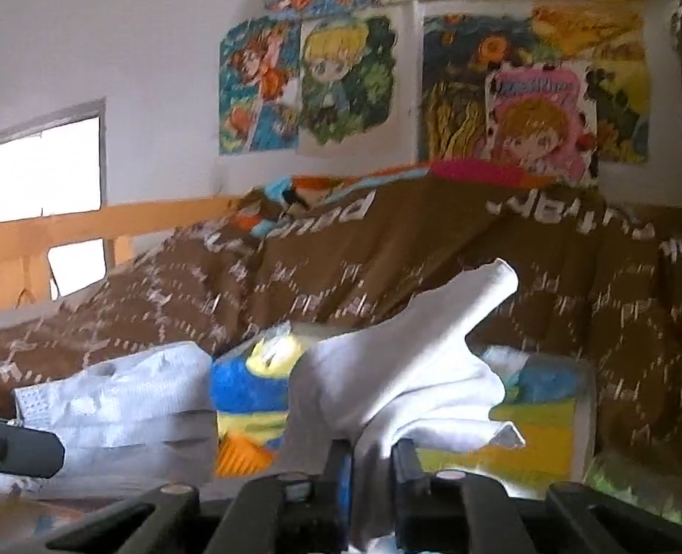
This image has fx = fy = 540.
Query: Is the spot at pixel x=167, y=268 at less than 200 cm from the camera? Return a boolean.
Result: true
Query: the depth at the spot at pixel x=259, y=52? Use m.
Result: 1.355 m
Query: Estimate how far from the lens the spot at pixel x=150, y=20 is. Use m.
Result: 1.494 m
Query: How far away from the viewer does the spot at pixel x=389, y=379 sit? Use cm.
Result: 14.4 cm
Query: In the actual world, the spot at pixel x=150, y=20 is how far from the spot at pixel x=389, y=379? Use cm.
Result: 170.8 cm
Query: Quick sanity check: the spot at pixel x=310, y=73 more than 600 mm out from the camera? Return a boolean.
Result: true
